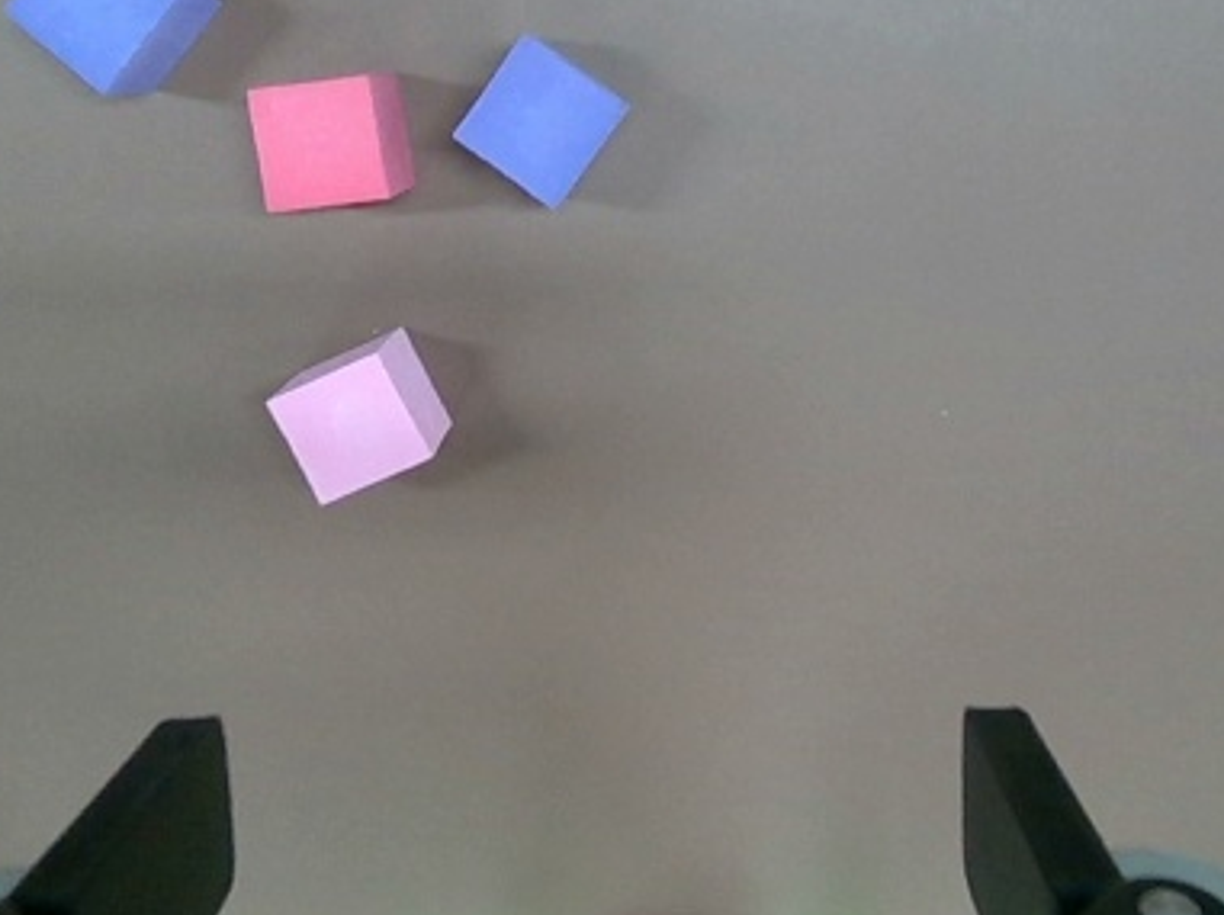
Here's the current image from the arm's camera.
Prompt: Suppose the left side of the image were blacked out. Would the red block located at <332, 133> be hidden?
Response: yes

Prompt: Would the horizontal pixel coordinate of the centre be larger than that of the red block located at <332, 133>?
Response: yes

